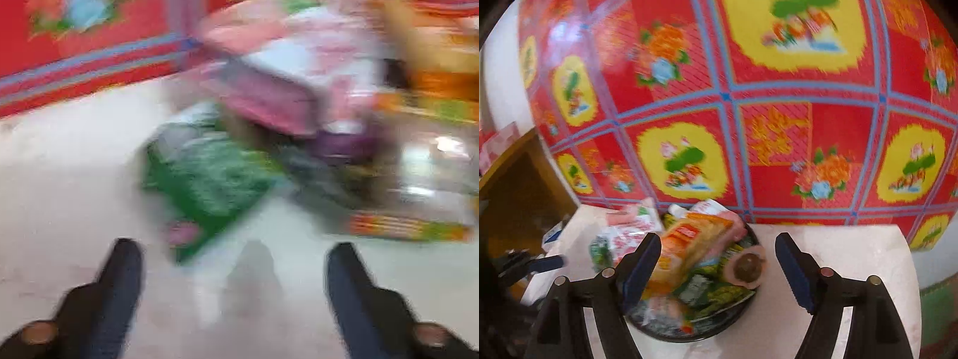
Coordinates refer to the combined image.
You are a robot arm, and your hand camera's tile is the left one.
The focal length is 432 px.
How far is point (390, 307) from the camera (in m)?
0.084
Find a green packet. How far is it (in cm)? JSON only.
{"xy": [210, 178], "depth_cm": 15.8}
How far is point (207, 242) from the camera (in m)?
0.160
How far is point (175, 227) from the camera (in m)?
0.161
